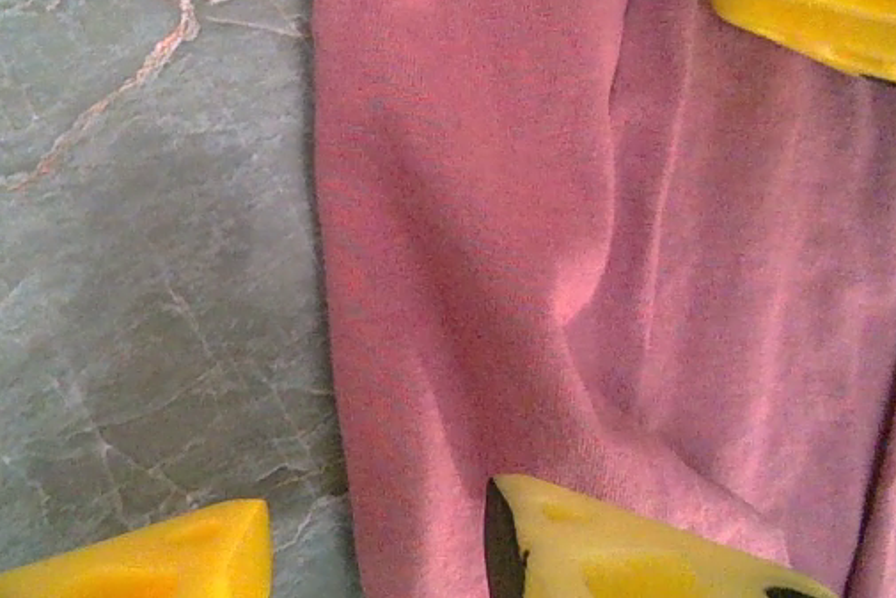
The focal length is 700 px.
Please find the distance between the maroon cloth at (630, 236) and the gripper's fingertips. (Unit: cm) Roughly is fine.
8 centimeters
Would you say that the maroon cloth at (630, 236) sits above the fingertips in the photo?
yes
